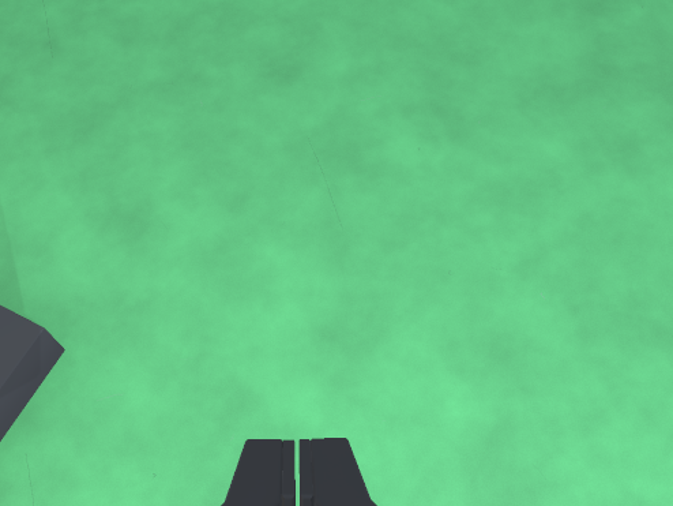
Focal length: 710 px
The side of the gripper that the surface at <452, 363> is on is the right.
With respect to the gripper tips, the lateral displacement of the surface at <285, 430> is 0.6 centimeters left.
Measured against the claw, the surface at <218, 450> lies left.
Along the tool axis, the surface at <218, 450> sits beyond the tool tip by 31.6 centimeters.
